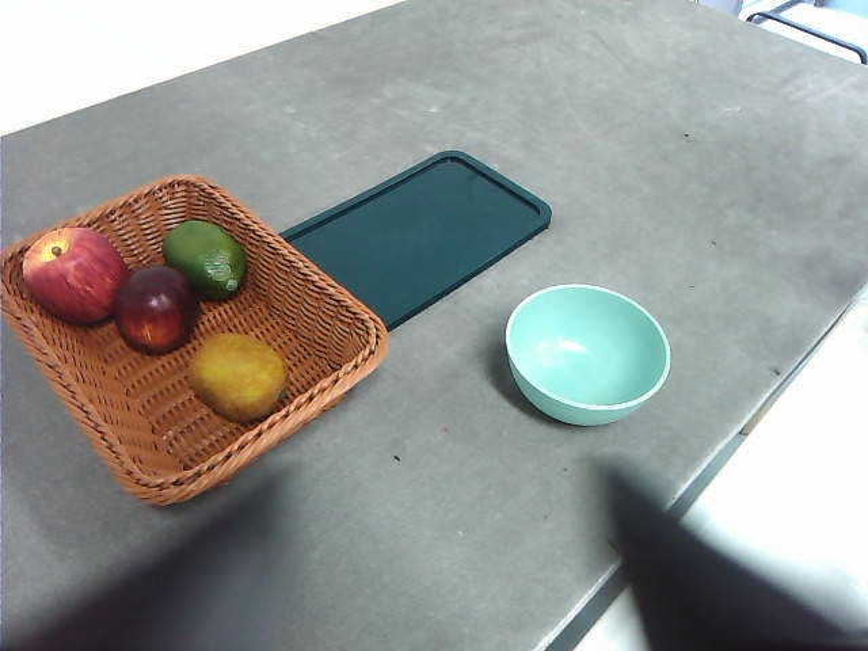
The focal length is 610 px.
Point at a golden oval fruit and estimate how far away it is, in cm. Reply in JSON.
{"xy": [238, 376], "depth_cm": 42.7}
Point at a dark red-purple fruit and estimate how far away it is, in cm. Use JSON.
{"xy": [156, 307], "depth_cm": 46.0}
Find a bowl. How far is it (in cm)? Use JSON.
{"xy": [590, 353], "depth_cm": 50.7}
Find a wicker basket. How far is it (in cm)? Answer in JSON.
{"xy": [82, 393], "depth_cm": 40.6}
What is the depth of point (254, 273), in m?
0.532
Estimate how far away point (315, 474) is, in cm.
43.7
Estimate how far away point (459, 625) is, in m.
0.373
